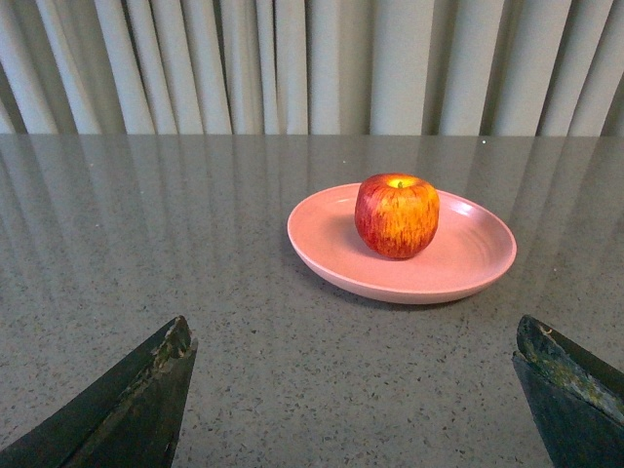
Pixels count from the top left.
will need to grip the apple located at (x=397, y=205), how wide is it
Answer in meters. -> I'd put it at 0.068 m.
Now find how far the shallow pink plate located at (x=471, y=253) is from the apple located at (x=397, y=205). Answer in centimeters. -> Roughly 9.0 cm.
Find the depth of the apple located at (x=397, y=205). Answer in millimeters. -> I'd say 302 mm.
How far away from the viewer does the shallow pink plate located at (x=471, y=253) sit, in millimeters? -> I'd say 339 mm.
